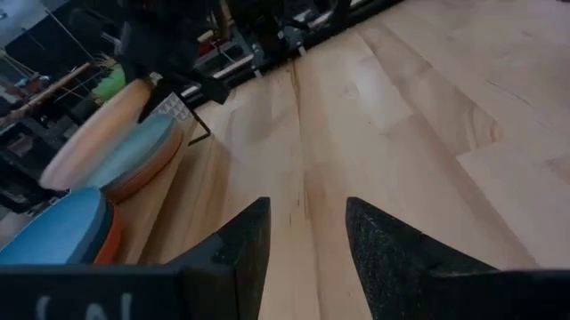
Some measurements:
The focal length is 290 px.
**Where's the wooden board near (411, 120) relative to the claw, left or right?**
right

**Needed: the hand-frame displacement taking the fingertips to the blue plate near (58, 240). (Unit: cm) Digits only. Count right and down and forward as positive.**
(-23.6, +11.2, +14.0)

**Estimate the camera's range to the wooden board near (411, 120). (Unit: cm) Digits only.**
31.3

